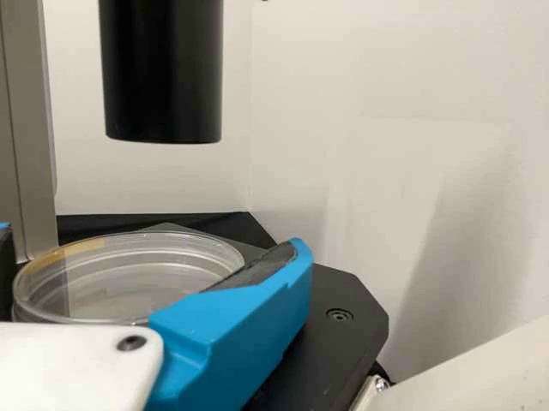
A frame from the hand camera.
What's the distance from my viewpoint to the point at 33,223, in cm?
24.3 centimetres
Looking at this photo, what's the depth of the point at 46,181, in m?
0.243 metres
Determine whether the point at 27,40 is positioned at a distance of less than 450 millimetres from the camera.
yes
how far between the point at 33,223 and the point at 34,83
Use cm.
8.5 centimetres
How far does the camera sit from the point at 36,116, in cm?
23.0 centimetres
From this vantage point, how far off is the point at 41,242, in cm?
24.7 centimetres
